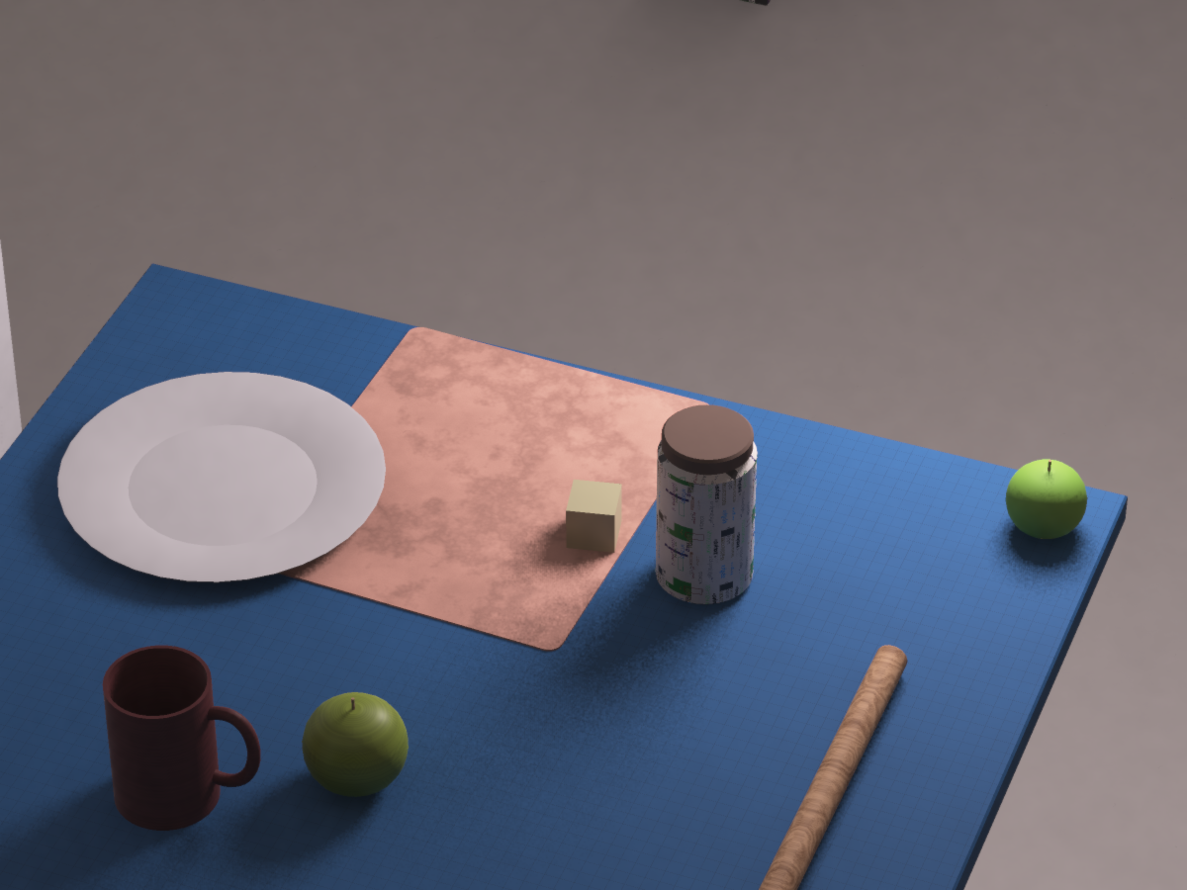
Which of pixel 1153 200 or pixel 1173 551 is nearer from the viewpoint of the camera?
pixel 1173 551

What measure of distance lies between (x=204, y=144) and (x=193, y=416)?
5.677 feet

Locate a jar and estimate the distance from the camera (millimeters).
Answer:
(705,504), 3114 millimeters

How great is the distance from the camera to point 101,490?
10.737 feet

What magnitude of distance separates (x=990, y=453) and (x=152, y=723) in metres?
1.829

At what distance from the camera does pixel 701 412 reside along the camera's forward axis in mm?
3135

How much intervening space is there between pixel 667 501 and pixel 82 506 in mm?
477

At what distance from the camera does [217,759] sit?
9.844 feet

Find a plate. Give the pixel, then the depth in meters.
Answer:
(222,477), 3.296 meters

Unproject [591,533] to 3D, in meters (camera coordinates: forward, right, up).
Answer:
(3.222, -0.002, -0.070)

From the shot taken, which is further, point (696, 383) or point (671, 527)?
point (696, 383)

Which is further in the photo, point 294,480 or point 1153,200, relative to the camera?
point 1153,200

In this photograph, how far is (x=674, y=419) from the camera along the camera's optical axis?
312.9 centimetres

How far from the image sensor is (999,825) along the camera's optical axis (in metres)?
4.127

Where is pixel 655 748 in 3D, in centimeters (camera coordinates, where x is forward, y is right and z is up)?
(306.2, 4.6, -22.6)

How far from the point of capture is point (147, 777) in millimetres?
2961

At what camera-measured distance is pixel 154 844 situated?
2984mm

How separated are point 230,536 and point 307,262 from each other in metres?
1.640

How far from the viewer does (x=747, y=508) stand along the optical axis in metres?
3.137
